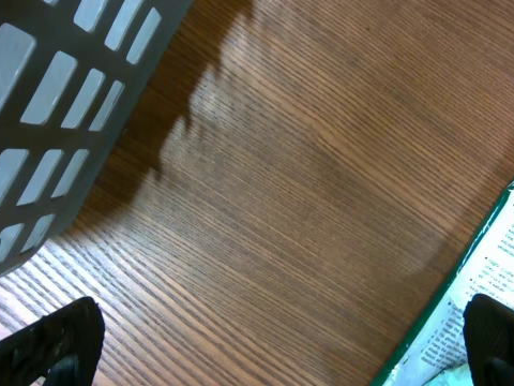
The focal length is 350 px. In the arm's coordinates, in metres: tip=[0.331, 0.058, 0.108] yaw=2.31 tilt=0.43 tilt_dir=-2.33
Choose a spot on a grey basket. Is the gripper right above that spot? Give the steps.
Grey basket: at (49, 60)
Where the gripper would land: (290, 243)
Error right in the image: about -0.085 m
Error up in the image: about 0.080 m
Image right, in the arm's axes = (cos(yaw), sin(yaw)) = (cos(2.31), sin(2.31)) = (-0.674, 0.739)
Image up, in the arm's axes = (-sin(yaw), cos(yaw)) = (-0.739, -0.674)
Move = error right * image right + error up * image up = -0.085 * (-0.674, 0.739) + 0.080 * (-0.739, -0.674) = (-0.002, -0.117) m
New position = tip + move = (0.331, 0.058) + (-0.002, -0.117) = (0.329, -0.059) m
Length of the move = sqrt((-0.002)^2 + (-0.117)^2) = 0.117 m
Lined up (within 0.02 m)? 0.117 >= 0.02, so no
